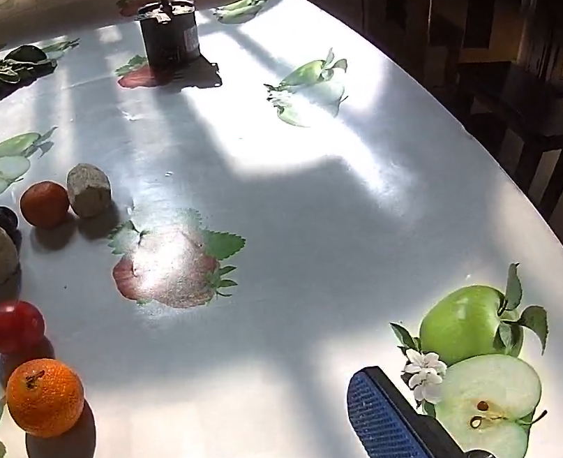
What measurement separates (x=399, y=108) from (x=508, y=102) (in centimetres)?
98.6

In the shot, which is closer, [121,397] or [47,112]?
[121,397]

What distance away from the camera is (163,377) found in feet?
0.587

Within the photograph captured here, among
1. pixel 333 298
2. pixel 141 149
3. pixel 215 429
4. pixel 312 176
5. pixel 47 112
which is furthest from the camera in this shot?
pixel 47 112

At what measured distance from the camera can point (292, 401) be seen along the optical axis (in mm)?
173

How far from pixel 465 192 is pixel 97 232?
219 millimetres

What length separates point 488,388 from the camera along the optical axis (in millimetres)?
167

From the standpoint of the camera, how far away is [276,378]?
0.181 m

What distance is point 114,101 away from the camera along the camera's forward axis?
359mm

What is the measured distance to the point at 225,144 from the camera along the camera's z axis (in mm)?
303

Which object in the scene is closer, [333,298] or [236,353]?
[236,353]

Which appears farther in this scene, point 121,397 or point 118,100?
point 118,100

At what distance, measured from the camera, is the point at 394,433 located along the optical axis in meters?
0.087

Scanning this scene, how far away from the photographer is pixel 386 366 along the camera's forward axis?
0.605 ft

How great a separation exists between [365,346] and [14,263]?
0.200m

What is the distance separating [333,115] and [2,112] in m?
0.328

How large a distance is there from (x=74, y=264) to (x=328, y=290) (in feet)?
0.467

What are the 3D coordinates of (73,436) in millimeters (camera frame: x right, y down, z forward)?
(-86, 92, 155)

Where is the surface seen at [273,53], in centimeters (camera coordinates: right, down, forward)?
(-0.1, -17.7, 41.2)

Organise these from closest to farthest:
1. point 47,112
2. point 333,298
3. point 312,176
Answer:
point 333,298 → point 312,176 → point 47,112

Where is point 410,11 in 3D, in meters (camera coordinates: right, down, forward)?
(0.440, -0.662, 1.179)

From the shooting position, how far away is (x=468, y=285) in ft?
0.662

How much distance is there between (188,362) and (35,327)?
7.8 cm
